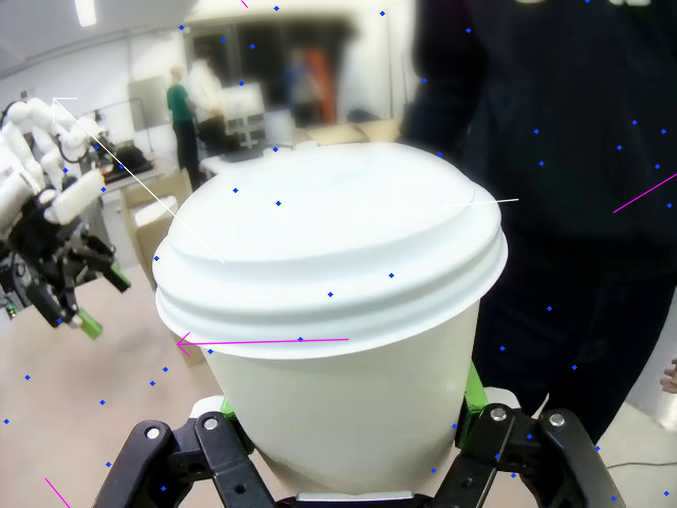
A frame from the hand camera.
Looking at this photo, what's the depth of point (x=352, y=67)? 11.0 feet
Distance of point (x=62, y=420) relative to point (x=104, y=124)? 20.6 feet
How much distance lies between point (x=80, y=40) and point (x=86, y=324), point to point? 20.4 feet
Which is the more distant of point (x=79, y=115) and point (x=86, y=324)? Point (x=79, y=115)
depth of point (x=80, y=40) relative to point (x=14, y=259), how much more 8.8 feet
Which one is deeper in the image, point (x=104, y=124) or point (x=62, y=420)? Point (x=104, y=124)
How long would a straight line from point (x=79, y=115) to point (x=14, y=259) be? 15.5 feet
